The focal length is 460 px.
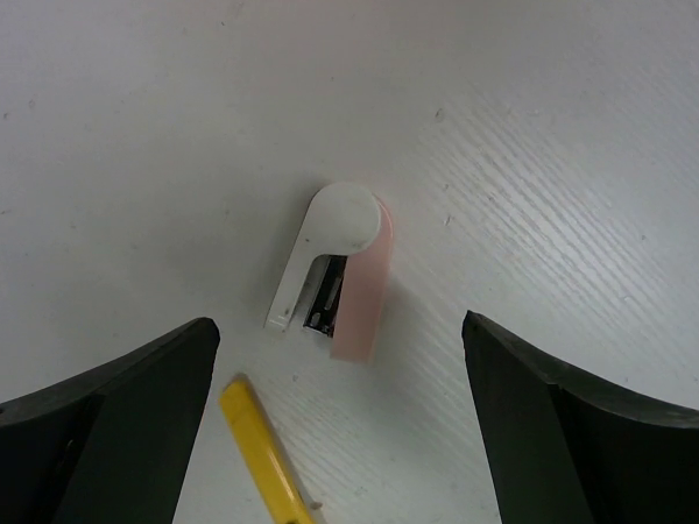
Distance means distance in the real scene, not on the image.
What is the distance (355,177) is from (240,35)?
7.1cm

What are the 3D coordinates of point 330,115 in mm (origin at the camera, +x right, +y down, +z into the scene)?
(-7, -57, 181)

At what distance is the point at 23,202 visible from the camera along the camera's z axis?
0.617 feet

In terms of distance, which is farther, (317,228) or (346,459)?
(346,459)

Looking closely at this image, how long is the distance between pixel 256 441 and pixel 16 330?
4.42 inches

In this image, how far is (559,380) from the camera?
8.9 centimetres

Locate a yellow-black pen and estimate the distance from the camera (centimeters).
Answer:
(266,461), 19.2 centimeters

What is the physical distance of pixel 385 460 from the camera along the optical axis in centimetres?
19.6

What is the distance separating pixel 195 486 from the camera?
20.0cm

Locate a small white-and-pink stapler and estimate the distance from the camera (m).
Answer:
(333, 273), 0.167 m

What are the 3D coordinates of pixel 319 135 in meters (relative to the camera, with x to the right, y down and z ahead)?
(-0.012, -0.050, 0.182)

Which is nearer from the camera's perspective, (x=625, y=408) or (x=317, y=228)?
(x=625, y=408)

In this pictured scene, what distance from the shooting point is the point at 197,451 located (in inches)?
7.79

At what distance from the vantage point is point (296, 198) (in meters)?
0.185

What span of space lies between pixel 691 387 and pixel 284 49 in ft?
0.711

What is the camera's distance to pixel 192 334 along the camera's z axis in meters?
0.128

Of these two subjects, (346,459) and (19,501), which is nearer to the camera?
(19,501)

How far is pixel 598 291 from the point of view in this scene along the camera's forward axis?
7.32 inches

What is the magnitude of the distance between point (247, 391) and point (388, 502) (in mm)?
78
